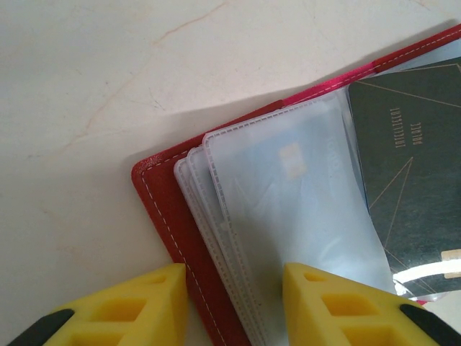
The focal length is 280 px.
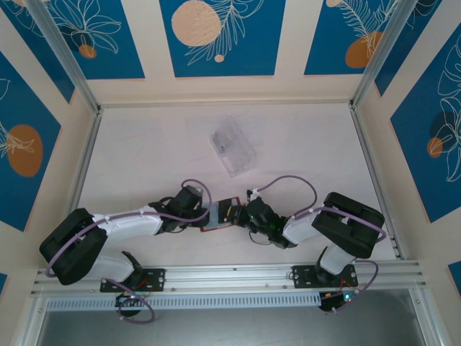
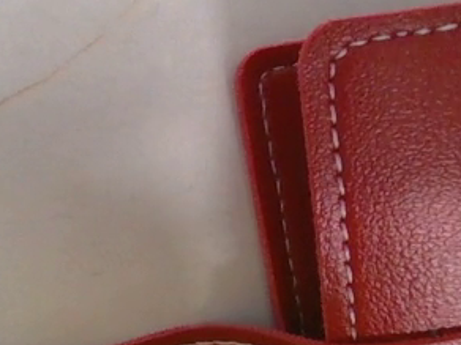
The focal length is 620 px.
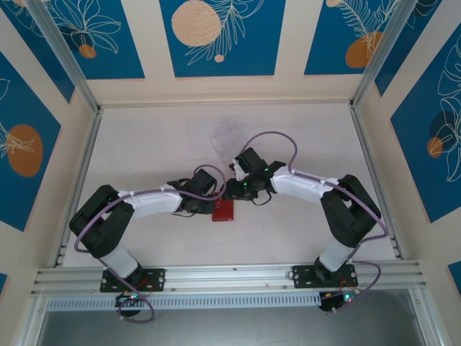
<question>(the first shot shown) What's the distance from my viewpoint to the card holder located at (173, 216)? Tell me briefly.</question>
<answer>9.2 centimeters or so.</answer>
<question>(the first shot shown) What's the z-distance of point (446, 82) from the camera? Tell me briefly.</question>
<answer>Roughly 9.9 centimeters.</answer>
